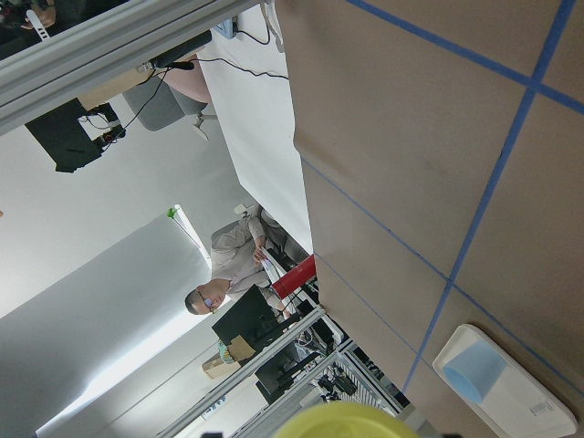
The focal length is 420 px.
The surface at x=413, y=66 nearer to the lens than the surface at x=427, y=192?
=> yep
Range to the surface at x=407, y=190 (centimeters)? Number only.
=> 65.0
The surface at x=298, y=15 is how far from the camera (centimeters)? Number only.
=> 61.0
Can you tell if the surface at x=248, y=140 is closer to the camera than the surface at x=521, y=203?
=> nope
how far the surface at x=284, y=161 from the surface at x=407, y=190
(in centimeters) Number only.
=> 70.1
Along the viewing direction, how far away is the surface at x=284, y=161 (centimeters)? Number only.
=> 130.7
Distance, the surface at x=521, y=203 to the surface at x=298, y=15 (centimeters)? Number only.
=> 39.5
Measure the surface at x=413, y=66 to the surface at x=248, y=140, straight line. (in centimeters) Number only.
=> 102.7
